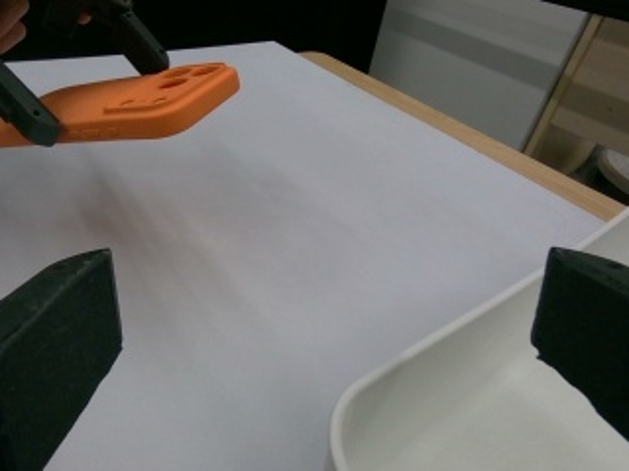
### which is nearer, the spot at (403,214) or the case at (114,101)
Format: JSON
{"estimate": "case at (114,101)"}

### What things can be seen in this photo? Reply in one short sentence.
An orange phone case, a white tray, dark gripper fingers and a white tabletop with a wooden edge are in view.

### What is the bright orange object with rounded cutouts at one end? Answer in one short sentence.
It is a phone case.

### how far is the spot at (567,55) from the spot at (69,146) in real life
(Unit: inches) Format: JSON
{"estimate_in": 55.0}

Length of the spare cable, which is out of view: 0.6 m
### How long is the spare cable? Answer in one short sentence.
The spare cable is 0.6 m long.

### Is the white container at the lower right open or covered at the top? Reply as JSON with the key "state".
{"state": "open"}

